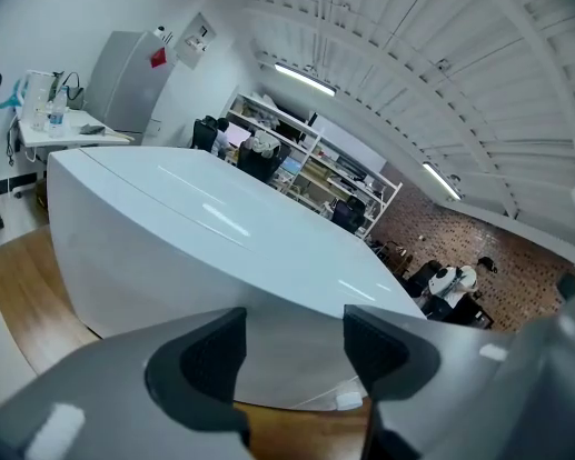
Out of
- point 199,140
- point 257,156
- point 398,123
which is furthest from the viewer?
point 398,123

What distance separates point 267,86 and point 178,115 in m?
2.63

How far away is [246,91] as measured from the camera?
340.4cm

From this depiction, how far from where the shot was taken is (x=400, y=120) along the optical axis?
285.4 cm

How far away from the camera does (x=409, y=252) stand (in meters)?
3.92

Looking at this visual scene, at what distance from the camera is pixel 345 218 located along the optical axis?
252.0 centimetres

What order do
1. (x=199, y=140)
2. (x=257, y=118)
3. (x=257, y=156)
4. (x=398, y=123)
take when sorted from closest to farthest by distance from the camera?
(x=257, y=156) < (x=199, y=140) < (x=398, y=123) < (x=257, y=118)

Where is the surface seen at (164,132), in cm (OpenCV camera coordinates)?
(-192.1, -151.0, 205.9)

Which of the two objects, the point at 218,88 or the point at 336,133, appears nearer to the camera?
the point at 218,88

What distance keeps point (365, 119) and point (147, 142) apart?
4.38 meters

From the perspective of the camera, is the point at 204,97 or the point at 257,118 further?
the point at 257,118

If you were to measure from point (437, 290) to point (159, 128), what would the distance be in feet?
15.40

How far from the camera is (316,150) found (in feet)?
11.66

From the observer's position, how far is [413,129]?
9.251ft

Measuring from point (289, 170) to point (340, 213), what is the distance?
4.096ft

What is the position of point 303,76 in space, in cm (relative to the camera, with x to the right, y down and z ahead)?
(29.3, -312.0, 267.4)

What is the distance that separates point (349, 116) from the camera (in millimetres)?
3608

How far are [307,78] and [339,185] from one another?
7.889 feet

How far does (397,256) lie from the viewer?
4.07 m

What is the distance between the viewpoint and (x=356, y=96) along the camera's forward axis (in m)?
3.02

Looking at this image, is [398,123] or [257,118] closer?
[398,123]

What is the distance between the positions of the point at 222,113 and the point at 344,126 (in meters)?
2.94

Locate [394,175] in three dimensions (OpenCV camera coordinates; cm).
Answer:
(328.0, -171.0, 449.5)
